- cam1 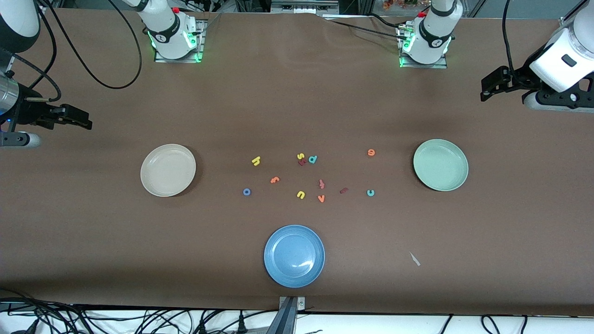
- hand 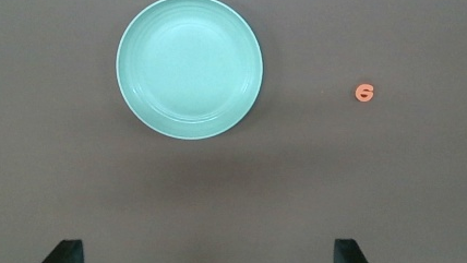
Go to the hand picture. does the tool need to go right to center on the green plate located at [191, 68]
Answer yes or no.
no
